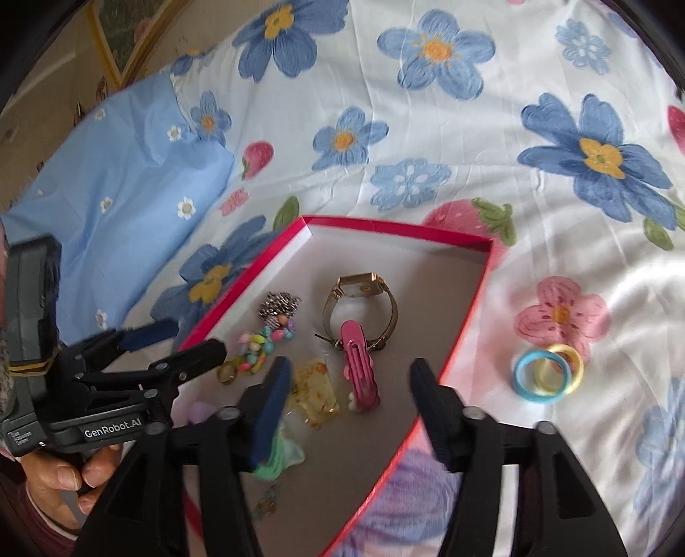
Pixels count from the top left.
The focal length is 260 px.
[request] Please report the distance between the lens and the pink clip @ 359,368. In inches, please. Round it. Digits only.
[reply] 6
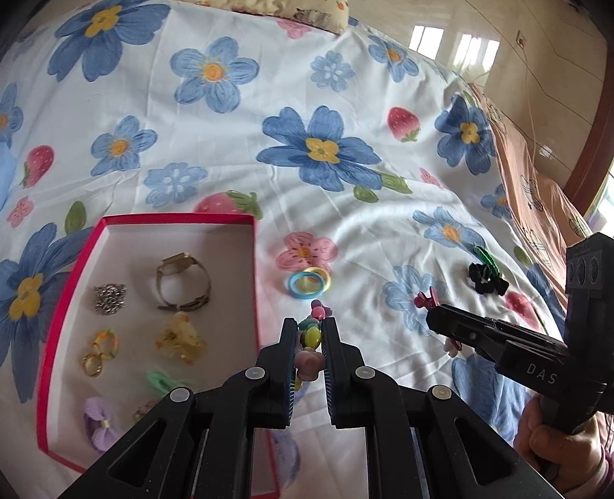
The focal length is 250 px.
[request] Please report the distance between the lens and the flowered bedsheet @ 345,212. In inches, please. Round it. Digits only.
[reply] 15
